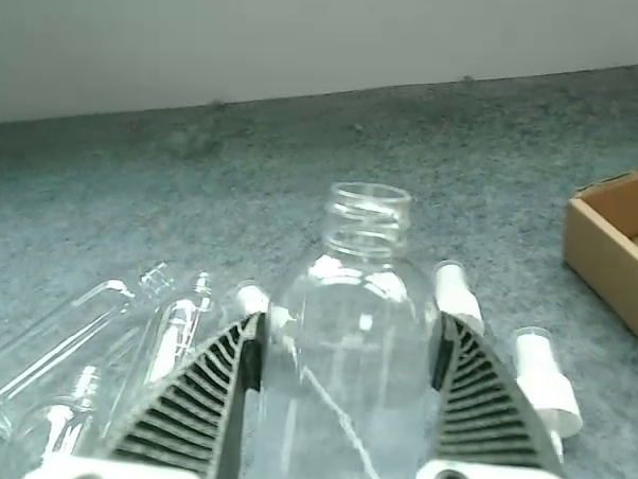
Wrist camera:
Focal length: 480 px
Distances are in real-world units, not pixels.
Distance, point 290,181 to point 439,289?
16.2 cm

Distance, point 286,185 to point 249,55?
17.0 cm

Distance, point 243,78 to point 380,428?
42.7 cm

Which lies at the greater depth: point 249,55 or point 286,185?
Point 249,55

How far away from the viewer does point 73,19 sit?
47.0 cm

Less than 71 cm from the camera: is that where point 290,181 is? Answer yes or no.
Yes

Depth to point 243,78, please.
47.3 cm

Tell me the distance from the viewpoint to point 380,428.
10.6 cm

